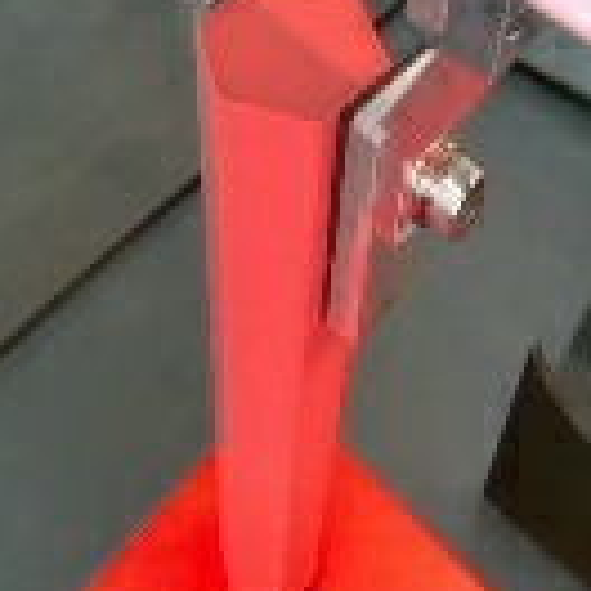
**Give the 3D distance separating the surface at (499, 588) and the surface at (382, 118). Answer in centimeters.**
21.8cm.

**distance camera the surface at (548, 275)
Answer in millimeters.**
384mm.

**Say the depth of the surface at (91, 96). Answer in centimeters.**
37.4cm.

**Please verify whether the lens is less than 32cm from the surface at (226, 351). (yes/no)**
Yes.

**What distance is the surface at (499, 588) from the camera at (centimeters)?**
28.9cm.

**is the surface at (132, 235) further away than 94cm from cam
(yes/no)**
No.

